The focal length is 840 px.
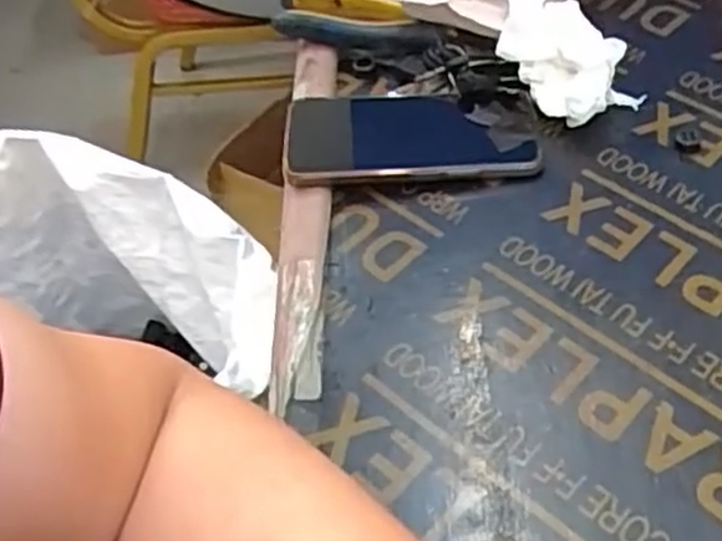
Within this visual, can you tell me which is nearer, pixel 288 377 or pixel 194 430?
pixel 194 430

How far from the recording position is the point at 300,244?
50.6 cm

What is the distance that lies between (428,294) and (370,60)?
0.683 feet

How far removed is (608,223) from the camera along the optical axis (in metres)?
0.50

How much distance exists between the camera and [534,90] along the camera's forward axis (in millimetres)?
550

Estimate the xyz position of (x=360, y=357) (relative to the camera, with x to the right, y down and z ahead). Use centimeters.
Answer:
(0.0, 4.7, 45.9)

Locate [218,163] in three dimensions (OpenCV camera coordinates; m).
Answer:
(-0.192, -0.146, 1.171)

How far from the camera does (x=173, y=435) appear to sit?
1.208ft

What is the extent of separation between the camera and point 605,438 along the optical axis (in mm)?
411

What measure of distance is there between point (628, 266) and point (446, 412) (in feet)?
0.45

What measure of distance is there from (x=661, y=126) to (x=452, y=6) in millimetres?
164

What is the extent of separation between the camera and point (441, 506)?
404mm

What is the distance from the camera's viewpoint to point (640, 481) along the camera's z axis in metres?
0.40

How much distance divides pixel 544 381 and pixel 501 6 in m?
0.26

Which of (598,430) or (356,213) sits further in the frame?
(356,213)

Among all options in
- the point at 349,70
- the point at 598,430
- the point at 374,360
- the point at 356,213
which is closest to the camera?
the point at 598,430

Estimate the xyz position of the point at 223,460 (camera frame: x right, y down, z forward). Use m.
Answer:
(-0.055, 0.078, 0.355)

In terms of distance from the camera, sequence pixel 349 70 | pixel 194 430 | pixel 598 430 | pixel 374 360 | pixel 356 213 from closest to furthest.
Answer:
pixel 194 430 < pixel 598 430 < pixel 374 360 < pixel 356 213 < pixel 349 70

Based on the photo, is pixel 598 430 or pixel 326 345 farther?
pixel 326 345

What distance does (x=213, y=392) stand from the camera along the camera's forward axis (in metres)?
0.40

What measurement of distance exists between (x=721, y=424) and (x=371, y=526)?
0.19 meters

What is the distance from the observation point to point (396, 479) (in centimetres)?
41.7

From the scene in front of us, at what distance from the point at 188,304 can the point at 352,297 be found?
25.7 cm
